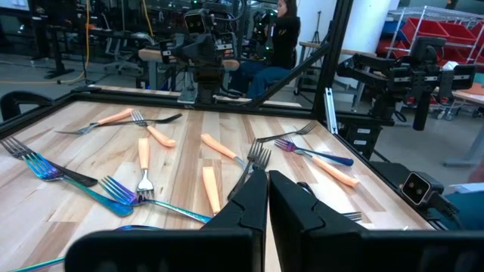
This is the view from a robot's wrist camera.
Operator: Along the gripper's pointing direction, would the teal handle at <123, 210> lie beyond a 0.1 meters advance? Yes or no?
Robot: Yes.
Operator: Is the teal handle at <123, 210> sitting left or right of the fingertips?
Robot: Left.
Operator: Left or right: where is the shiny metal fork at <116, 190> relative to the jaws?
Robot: Left.
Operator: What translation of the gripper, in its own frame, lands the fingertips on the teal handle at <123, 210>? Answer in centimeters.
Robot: Left by 17.0 centimeters; down by 14.4 centimeters; forward by 17.2 centimeters.
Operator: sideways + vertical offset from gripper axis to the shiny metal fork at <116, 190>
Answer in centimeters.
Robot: Left by 19.6 centimeters; down by 13.6 centimeters.
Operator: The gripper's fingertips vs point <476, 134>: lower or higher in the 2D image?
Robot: Lower.
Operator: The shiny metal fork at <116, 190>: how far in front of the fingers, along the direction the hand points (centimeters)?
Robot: 20.9 centimeters.
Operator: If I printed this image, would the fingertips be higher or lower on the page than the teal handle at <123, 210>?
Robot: Higher.
